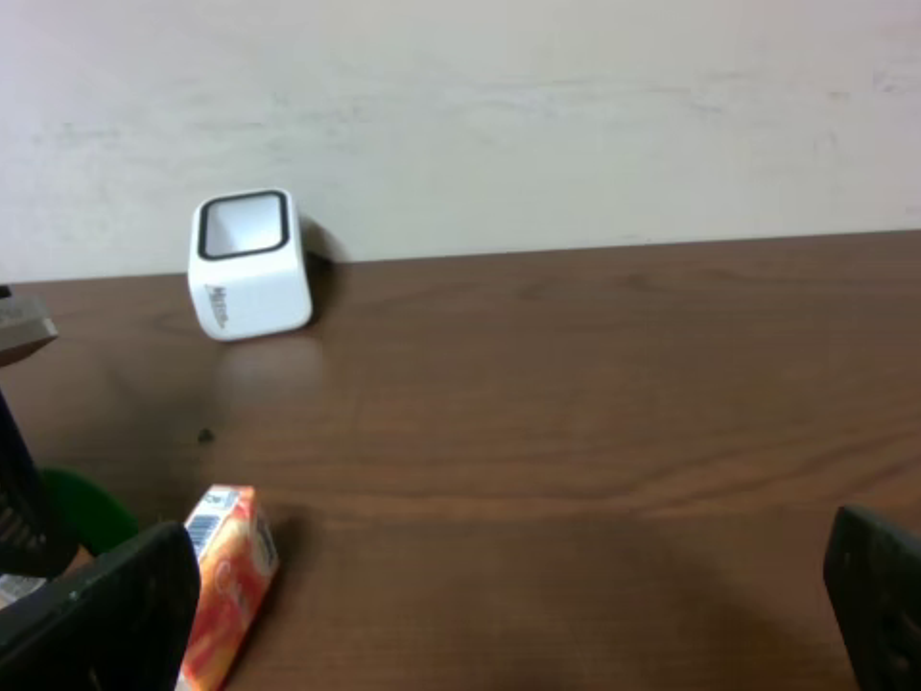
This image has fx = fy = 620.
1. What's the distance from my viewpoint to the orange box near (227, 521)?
10.1 inches.
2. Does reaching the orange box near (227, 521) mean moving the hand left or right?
Left.
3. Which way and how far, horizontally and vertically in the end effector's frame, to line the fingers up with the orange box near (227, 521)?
4.5 inches left, 4.1 inches down.
